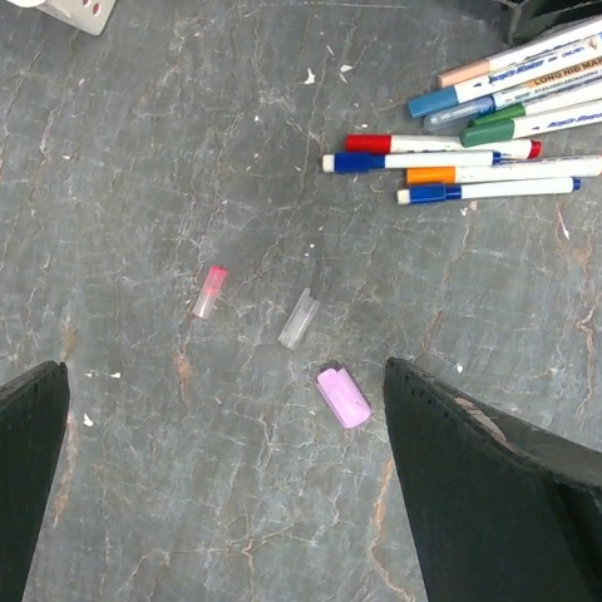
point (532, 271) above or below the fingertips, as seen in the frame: above
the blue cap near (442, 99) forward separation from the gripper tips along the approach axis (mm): 244
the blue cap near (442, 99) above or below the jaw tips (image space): above
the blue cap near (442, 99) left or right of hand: right
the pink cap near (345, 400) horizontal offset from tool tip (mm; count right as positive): 82
